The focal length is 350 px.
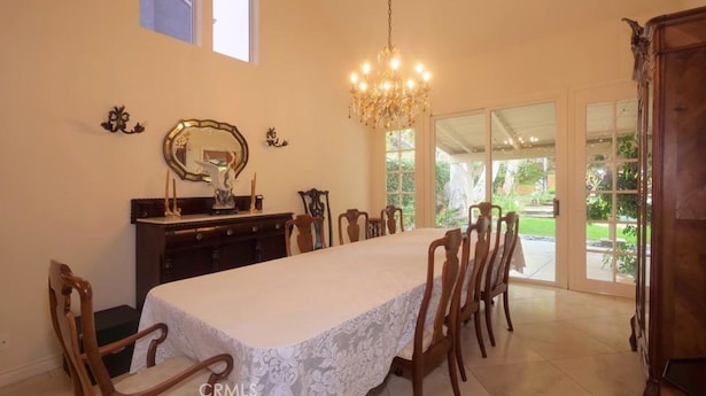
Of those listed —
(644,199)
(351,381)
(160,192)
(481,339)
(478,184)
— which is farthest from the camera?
(478,184)

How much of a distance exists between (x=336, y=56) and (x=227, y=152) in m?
2.22

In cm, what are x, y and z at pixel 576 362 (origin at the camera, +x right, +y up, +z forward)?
(150, -110, 234)

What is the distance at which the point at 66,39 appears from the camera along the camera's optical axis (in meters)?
2.49

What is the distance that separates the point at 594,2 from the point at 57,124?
475 cm

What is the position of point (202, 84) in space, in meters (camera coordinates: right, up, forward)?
(-1.41, 1.07, 3.30)

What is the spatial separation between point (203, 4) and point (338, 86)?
1.93m

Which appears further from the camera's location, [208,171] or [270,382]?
[208,171]

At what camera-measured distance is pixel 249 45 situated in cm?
386

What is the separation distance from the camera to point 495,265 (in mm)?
2865

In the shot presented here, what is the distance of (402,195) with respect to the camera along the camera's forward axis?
17.0 feet

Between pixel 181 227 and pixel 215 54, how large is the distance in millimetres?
1770

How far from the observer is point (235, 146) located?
3.57m

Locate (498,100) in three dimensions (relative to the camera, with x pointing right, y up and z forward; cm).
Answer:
(179, 120, 425)

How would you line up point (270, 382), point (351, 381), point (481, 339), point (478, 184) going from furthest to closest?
point (478, 184), point (481, 339), point (351, 381), point (270, 382)

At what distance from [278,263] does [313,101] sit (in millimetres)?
2835

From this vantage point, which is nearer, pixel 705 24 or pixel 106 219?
pixel 705 24

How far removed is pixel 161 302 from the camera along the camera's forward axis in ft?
4.86

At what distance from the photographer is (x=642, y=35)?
194 centimetres

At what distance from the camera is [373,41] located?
4717mm

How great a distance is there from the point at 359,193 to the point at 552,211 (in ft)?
8.24

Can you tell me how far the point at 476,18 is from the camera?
395cm

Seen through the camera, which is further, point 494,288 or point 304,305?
point 494,288
